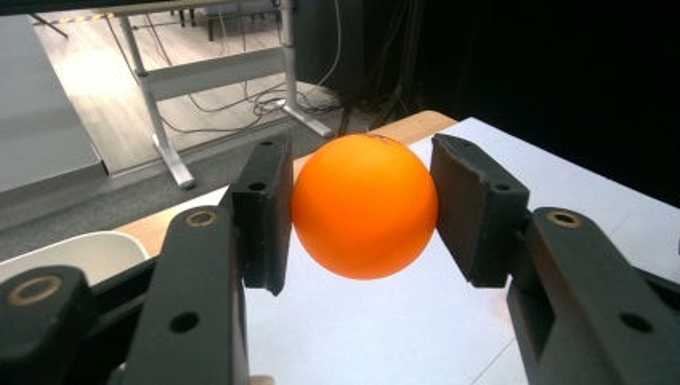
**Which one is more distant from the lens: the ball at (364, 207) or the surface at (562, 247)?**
the ball at (364, 207)

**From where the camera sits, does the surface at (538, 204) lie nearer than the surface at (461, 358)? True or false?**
false

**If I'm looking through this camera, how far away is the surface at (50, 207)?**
1433 millimetres

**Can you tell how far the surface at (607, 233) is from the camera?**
444 millimetres

